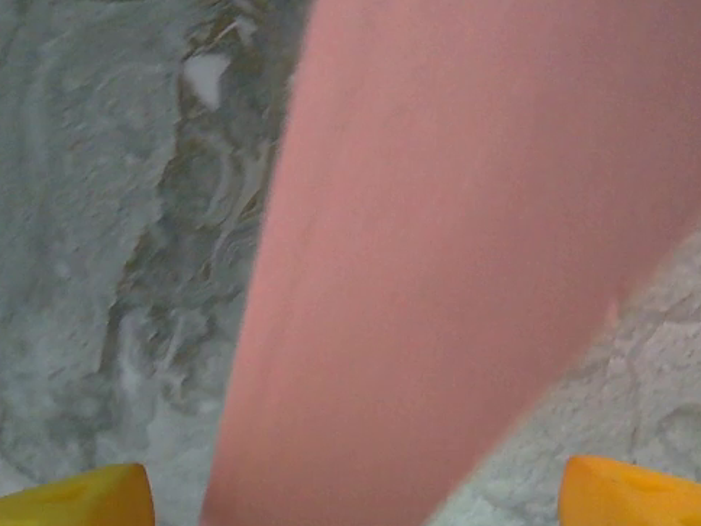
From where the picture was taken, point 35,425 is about 49 cm away.
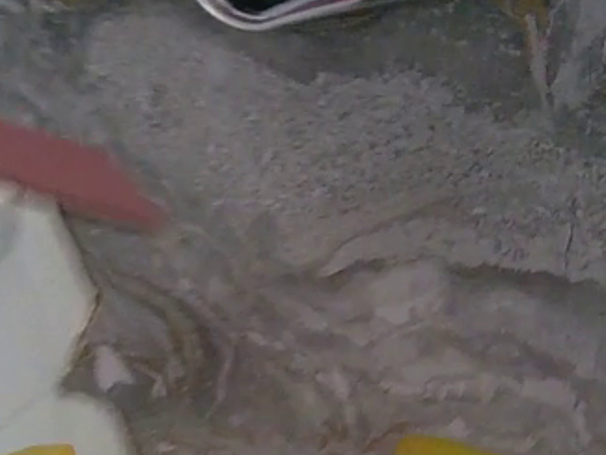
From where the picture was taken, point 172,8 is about 24 cm away.
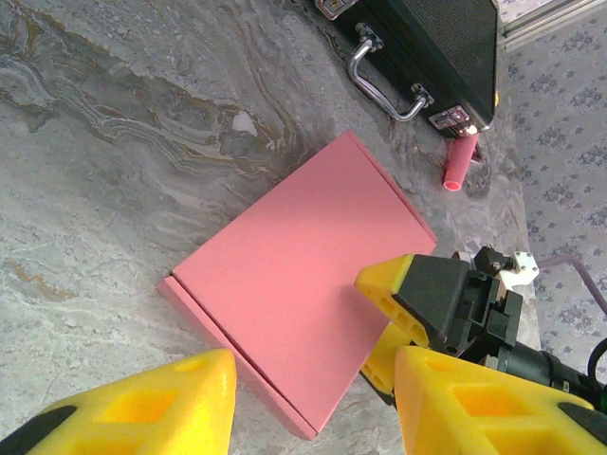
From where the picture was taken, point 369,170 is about 31 cm away.
